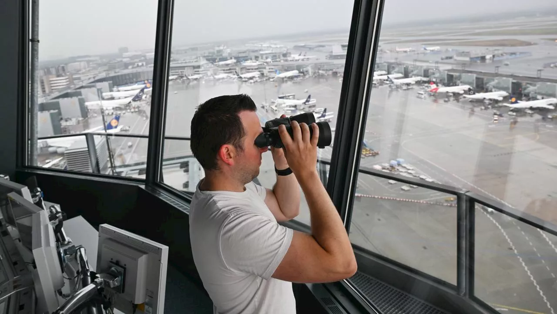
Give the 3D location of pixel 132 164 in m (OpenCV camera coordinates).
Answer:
(-1.45, 0.08, 3.94)

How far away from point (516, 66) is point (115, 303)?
160 cm

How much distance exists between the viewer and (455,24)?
5.30ft

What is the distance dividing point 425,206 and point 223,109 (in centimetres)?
115

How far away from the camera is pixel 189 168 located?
3494 mm

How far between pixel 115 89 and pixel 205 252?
3.24 metres

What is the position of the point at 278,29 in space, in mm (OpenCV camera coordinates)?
(-1, -809, 2529)

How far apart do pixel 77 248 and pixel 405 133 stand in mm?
1541

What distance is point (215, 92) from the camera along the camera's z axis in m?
3.28

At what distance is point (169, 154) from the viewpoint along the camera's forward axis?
363cm

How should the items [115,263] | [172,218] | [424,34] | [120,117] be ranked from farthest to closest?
[120,117] → [172,218] → [424,34] → [115,263]

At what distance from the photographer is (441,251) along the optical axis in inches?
70.9

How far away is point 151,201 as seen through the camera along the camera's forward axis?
3539 mm

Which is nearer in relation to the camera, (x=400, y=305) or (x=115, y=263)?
(x=115, y=263)

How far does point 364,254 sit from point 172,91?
2198 mm

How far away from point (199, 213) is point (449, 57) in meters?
1.21

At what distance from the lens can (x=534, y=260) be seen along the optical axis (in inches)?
54.3

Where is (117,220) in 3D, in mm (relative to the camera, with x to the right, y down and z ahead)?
(-1582, 623, 3900)

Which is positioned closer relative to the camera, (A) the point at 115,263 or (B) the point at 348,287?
(A) the point at 115,263

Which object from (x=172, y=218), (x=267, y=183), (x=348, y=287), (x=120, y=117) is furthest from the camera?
(x=120, y=117)

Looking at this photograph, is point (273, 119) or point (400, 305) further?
point (400, 305)

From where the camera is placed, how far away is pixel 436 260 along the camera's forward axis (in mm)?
1832

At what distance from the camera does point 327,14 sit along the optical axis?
6.96ft
